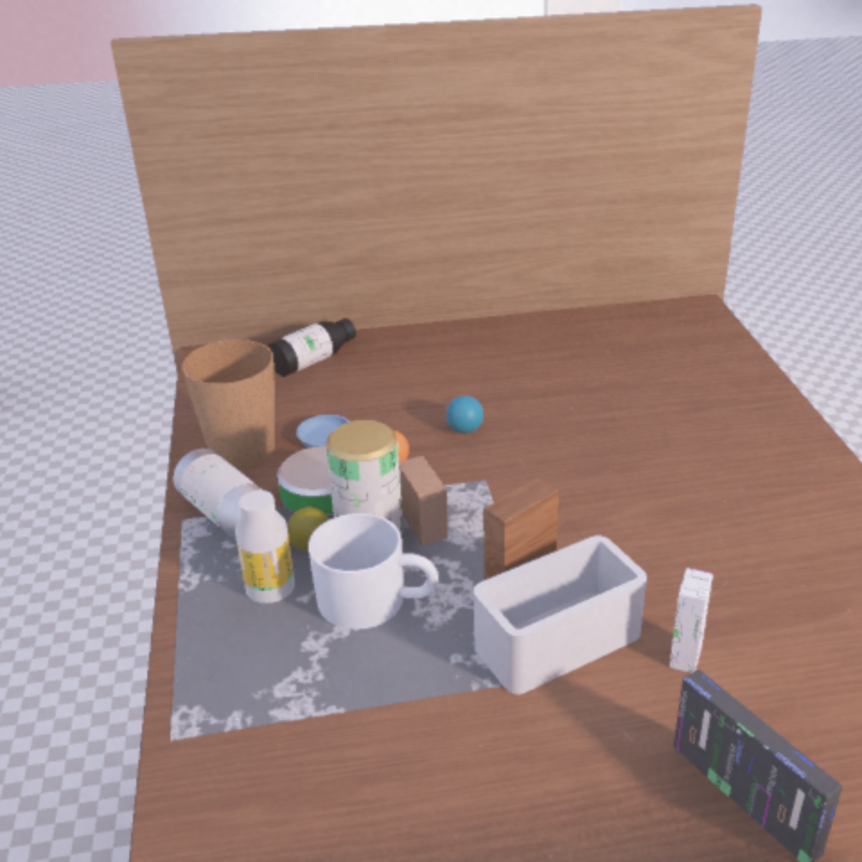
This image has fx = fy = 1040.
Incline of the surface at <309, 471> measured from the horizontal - 0 degrees
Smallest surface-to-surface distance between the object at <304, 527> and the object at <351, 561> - 3 centimetres
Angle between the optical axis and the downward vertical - 56 degrees
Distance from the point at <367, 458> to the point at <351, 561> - 11 centimetres
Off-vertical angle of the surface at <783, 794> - 0 degrees
